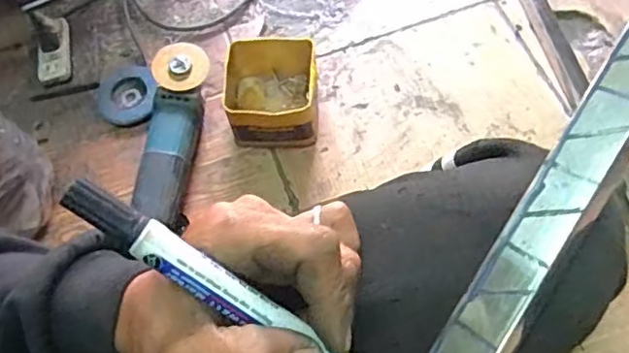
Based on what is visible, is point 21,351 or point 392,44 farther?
point 392,44

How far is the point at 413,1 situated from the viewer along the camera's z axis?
0.931 metres

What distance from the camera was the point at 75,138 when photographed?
2.832 feet

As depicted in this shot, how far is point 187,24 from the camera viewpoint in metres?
0.921

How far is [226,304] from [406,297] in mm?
92

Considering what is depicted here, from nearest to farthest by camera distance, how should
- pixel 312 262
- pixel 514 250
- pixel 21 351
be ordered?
pixel 312 262, pixel 514 250, pixel 21 351

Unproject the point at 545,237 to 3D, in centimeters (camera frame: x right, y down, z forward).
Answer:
(9.4, 2.5, 24.5)

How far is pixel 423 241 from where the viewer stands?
0.279 meters

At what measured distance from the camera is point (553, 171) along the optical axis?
25.1 centimetres

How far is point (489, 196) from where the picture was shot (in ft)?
0.911

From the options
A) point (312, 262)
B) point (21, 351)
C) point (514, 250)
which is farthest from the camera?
point (21, 351)

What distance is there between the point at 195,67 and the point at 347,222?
55.7cm

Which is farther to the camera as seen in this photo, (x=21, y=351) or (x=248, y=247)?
(x=21, y=351)

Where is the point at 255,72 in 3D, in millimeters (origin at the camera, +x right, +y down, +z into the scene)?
(-83, -148, 848)

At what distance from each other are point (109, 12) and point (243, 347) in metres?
0.835

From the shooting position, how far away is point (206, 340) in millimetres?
218

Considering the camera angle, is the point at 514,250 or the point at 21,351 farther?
the point at 21,351

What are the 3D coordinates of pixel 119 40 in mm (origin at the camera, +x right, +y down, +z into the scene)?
(-297, -208, 911)

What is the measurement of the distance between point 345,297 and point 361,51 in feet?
2.310

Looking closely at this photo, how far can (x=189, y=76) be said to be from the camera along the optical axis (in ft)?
2.596

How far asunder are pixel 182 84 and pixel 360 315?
1.902 ft

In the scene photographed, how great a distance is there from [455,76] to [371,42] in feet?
0.449

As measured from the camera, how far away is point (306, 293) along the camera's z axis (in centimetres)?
22.7
